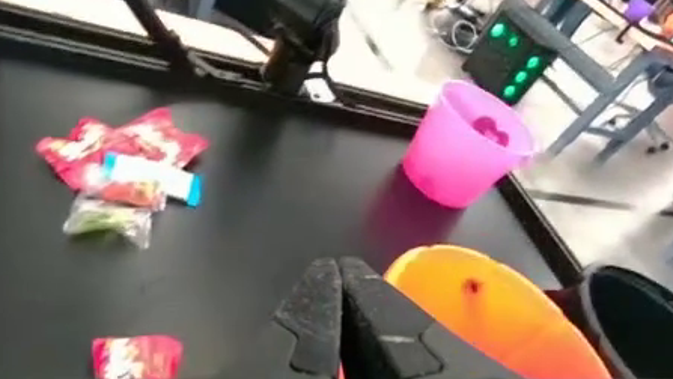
Estimate the camera's range to pixel (523, 269).
Answer: 0.644m from the camera.
Pixel (530, 112) is how far from the camera?
Answer: Roughly 3.739m.
whats closer to the camera pixel (151, 74) or pixel (47, 81)
Answer: Pixel (47, 81) sits closer.
What's the straight distance from pixel (577, 47) over to pixel (151, 74)?
Answer: I get 3.371m.
I'm trying to figure out if pixel (119, 361) or pixel (467, 115) is closer to the camera. Which?
Answer: Pixel (119, 361) is in front.
